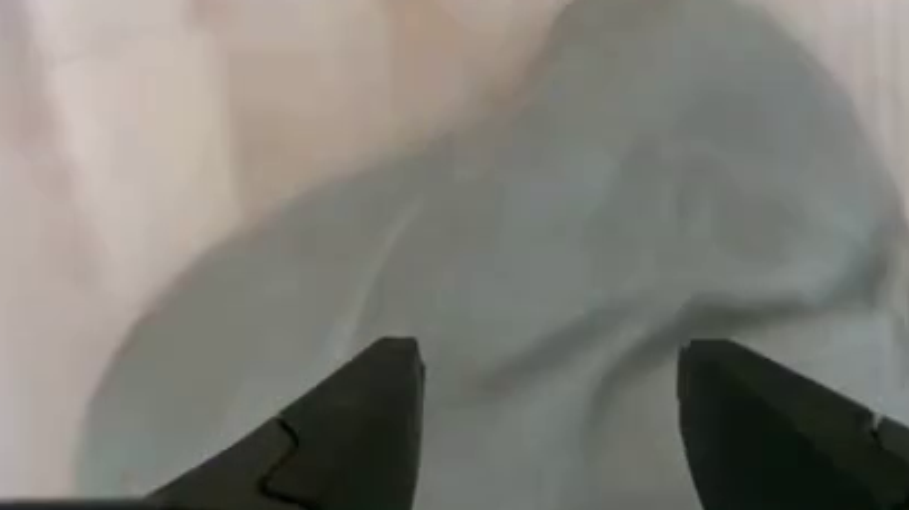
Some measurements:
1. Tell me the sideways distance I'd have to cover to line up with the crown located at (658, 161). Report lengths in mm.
32 millimeters to the right
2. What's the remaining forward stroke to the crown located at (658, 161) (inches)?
Approx. 2.8 inches
